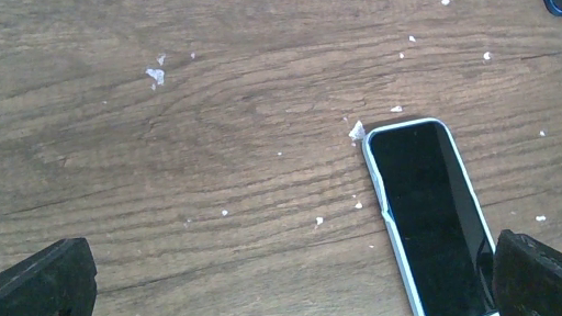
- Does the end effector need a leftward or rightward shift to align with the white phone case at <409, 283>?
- Right, I think.
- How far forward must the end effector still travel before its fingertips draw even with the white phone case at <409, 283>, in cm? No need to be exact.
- It's 15cm.
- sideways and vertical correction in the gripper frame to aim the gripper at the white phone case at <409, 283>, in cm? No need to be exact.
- Go 8cm right and 17cm down.
